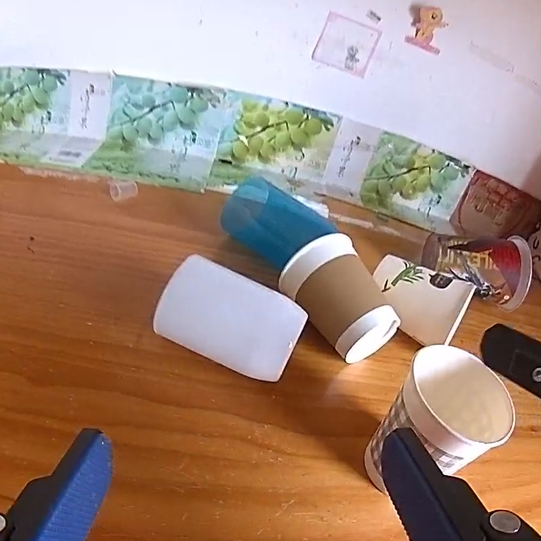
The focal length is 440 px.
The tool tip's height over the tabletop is 11.6 cm.
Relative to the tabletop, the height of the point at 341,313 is 4.0 cm.
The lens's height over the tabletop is 22.7 cm.
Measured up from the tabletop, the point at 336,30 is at 21.4 cm.
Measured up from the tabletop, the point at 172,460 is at 0.0 cm.
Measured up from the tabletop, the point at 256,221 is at 3.9 cm.
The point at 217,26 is 18.2 cm above the tabletop.
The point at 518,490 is 0.0 cm above the tabletop.
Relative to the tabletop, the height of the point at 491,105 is 19.8 cm.
